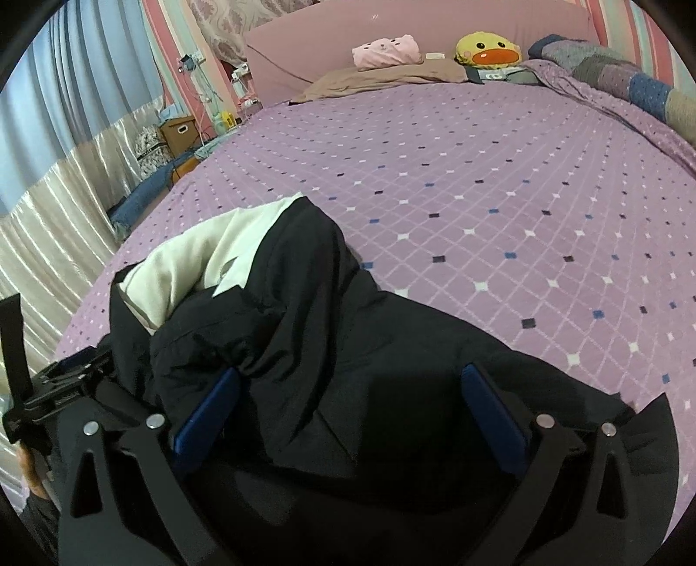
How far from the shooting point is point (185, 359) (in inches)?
4.55

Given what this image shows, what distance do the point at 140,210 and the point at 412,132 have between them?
4.649 ft

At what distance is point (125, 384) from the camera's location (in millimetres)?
126

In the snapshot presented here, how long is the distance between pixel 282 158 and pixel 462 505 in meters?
0.500

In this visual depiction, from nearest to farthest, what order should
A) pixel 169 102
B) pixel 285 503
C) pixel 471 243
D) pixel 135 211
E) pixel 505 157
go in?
1. pixel 285 503
2. pixel 471 243
3. pixel 505 157
4. pixel 135 211
5. pixel 169 102

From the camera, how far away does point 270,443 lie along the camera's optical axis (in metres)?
0.105

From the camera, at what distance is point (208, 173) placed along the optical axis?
1.834 feet

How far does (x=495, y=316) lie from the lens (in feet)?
0.443

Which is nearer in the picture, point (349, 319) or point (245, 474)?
point (245, 474)

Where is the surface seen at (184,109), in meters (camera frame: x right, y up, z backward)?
(-1.142, 1.244, -1.313)

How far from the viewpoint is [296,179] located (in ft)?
1.105

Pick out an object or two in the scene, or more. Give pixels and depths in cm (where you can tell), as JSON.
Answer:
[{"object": "tan pillow", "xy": [383, 77], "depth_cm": 78.8}, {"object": "pink cushion", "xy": [387, 51]}, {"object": "yellow duck toy", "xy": [486, 51]}]

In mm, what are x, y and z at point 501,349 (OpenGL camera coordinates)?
(73, -29, -111)

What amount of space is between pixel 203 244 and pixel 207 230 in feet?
0.048

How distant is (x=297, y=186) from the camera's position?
317 mm

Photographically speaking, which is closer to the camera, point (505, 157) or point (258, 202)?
point (505, 157)

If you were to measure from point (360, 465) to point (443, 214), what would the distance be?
0.189 metres

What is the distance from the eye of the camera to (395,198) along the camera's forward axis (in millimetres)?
239
